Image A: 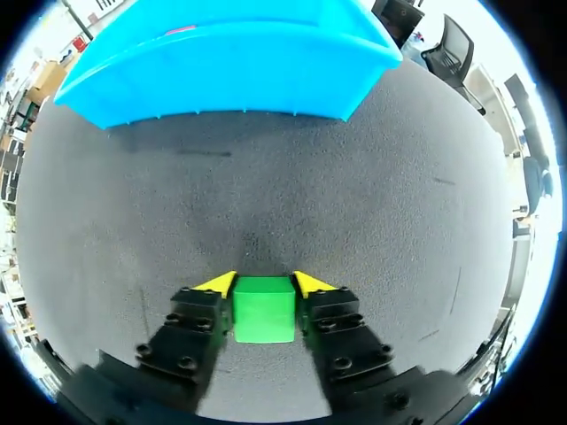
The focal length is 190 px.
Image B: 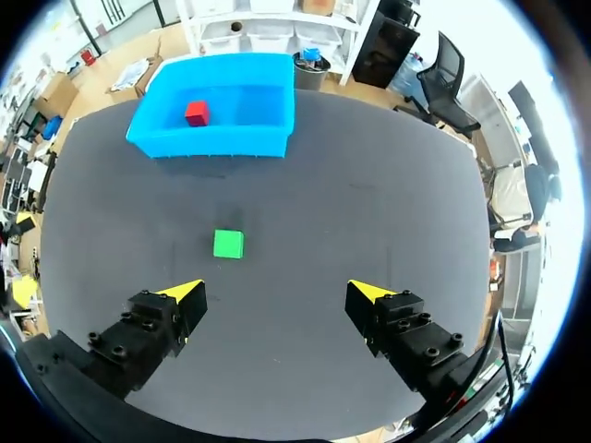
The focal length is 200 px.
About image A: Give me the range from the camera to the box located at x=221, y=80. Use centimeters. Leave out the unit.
8.3
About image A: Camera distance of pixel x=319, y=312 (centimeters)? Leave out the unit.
6.6
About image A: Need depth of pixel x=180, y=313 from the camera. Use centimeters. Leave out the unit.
5.9
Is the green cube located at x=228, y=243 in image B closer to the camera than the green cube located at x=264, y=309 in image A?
no
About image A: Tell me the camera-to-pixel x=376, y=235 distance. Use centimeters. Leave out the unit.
10.7
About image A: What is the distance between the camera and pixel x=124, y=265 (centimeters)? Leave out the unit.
9.7
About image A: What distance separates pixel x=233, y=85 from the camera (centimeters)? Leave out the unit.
8.9
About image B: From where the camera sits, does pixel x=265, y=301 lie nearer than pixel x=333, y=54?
yes
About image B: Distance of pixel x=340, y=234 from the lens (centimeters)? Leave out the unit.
24.6
